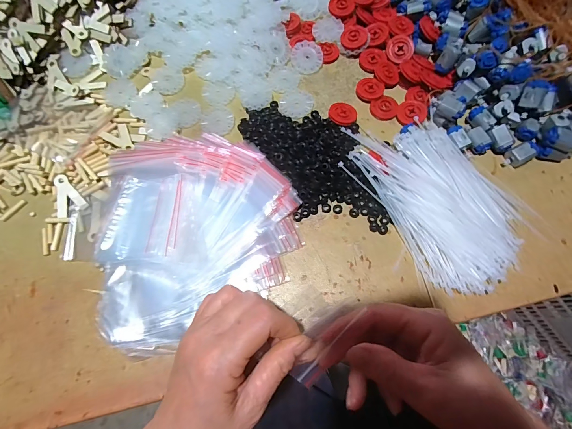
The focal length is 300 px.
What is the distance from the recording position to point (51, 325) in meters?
0.282

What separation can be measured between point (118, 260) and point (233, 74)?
24.9cm

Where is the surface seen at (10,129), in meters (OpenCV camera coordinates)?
(-0.314, -0.097, 0.339)

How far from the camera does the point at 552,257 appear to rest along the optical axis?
28.4cm

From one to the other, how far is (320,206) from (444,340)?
0.163m

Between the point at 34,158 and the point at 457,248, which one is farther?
the point at 34,158

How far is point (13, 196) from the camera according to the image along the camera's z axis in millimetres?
327

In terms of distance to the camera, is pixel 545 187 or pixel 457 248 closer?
pixel 457 248

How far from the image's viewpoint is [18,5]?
0.361 m

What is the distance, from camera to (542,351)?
0.818 meters

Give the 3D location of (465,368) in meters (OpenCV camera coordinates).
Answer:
(0.115, 0.099, 0.191)

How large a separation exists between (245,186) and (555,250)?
1.020ft

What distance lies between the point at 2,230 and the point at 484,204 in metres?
0.501

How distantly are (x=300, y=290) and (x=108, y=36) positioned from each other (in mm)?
385

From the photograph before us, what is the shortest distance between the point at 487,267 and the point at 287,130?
9.41 inches

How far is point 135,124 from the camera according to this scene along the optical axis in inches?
13.81

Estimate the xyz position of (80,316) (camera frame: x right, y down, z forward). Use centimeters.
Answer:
(-19.6, 9.7, 28.5)

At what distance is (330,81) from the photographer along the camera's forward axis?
36.6 centimetres

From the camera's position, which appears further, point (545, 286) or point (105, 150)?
point (105, 150)

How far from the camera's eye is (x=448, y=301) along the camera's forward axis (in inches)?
10.71

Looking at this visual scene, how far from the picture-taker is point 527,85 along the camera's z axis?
0.995ft
